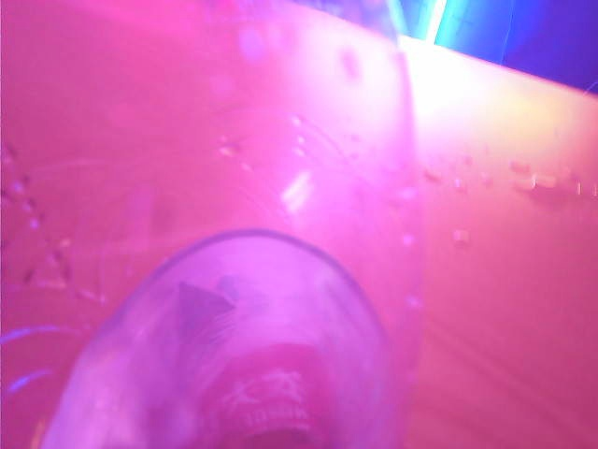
how far is it the surface at (472, 336) to the surface at (552, 217) It's about 13.5 cm.
how far is it the surface at (505, 362) to the surface at (439, 360) It's about 3.7 cm.
how far is it the surface at (564, 251) to the surface at (513, 177) It's about 7.9 cm.
What's the depth to the surface at (439, 360)? 23.4 cm or so.
In this photo, does the surface at (584, 59) lie less than 100 cm from the point the shot was taken from? no
When you look at this photo, can you tell me which of the two, the surface at (505, 362) or the surface at (513, 177), is positioned farther away from the camera that took it? The surface at (513, 177) lies farther out.
Please verify whether the lens is less than 52 cm from the surface at (472, 336). yes
